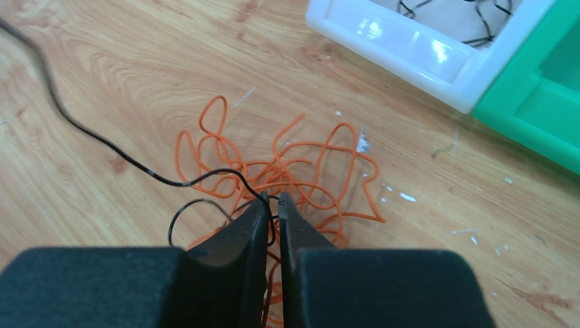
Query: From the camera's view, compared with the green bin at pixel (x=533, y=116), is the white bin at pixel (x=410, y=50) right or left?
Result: left
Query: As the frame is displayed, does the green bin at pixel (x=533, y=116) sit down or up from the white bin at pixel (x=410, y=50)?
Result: down
